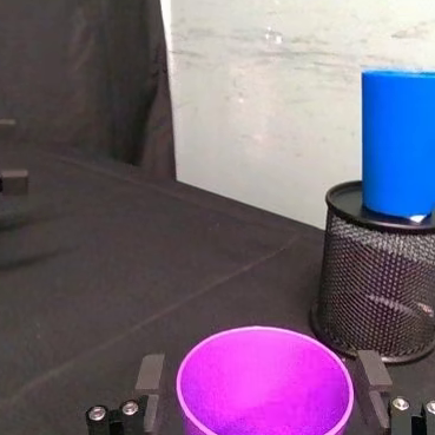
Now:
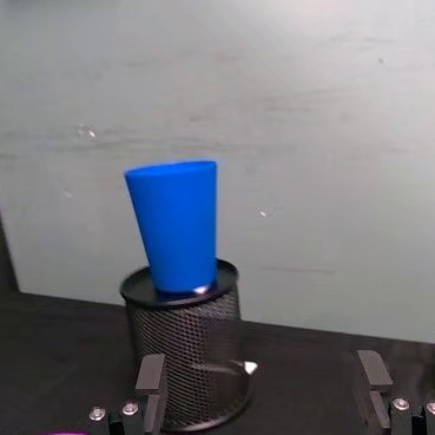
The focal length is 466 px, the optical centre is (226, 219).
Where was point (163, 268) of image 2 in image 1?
[378, 185]
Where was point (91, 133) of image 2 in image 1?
[278, 39]
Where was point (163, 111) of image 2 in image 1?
[362, 23]
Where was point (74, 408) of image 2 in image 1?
[246, 307]
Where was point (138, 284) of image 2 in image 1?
[345, 196]
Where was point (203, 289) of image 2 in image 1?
[418, 218]
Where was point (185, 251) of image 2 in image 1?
[409, 173]
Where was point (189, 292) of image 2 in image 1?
[401, 218]
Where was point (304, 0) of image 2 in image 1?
out of view
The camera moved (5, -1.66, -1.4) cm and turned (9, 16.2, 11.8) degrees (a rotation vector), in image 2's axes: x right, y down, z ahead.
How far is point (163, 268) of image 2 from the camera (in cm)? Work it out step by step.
Same point in image 1: (378, 185)
Lens distortion: small
Without the rotation = (378, 185) rotated by (-9, -16.2, -11.8) degrees = (239, 243)
Shift in x = 239 - 163 = 76 px
Pixels from centre = 239 - 226 = 13 px
Depth = (focal length * move right - pixels from centre * move ahead) / shift = (466 * 5 - 13 * (-1.4)) / 76 = (2330 - (-18.2)) / 76 = 2348.2 / 76 = 30.9 cm
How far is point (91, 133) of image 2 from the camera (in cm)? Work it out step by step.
Same point in image 1: (278, 39)
Lens distortion: small
Without the rotation = (278, 39) rotated by (-9, -16.2, -11.8) degrees = (117, 123)
Shift in x = 117 - 91 = 26 px
Pixels from centre = 117 - 226 = -109 px
Depth = (focal length * move right - pixels from centre * move ahead) / shift = (466 * 5 - (-109) * (-1.4)) / 26 = (2330 - 152.6) / 26 = 2177.4 / 26 = 83.7 cm
